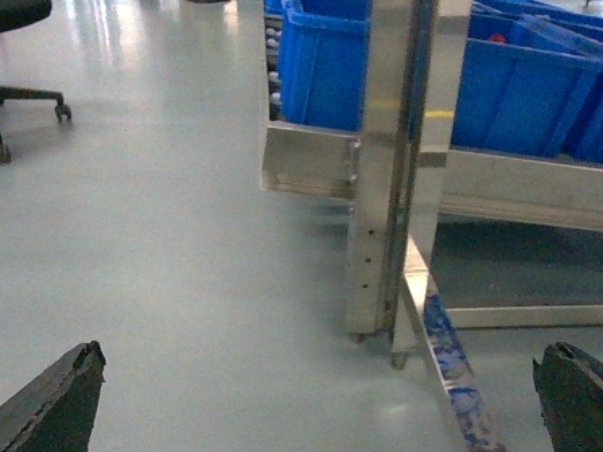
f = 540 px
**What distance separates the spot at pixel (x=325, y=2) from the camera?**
Around 103.5 centimeters.

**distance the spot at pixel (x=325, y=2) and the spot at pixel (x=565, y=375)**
Around 104.6 centimeters.

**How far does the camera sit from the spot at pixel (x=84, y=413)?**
Around 9.1 centimeters.

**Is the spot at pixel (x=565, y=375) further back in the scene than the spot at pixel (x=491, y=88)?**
No.

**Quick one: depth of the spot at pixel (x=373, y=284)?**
Around 85.3 centimeters.

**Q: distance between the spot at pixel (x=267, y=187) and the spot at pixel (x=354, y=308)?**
Around 24.4 centimeters.

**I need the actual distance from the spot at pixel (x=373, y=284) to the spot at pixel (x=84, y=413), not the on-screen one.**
Around 77.9 centimeters.

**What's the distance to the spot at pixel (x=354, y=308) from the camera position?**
Around 88.1 centimeters.

